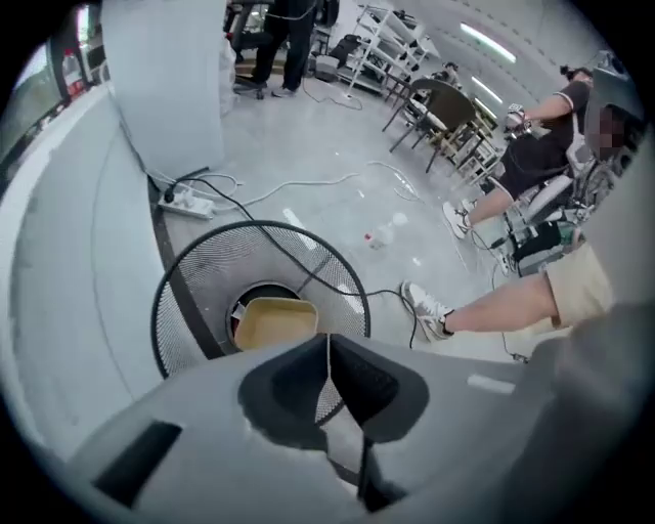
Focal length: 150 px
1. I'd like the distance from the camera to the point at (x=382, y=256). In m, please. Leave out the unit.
0.59
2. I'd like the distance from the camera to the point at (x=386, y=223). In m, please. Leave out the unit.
0.67
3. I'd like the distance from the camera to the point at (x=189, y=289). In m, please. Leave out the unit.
0.33
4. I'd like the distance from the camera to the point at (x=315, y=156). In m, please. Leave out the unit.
0.70
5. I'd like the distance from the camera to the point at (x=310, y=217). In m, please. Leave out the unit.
0.54
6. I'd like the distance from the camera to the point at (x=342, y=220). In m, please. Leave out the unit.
0.59
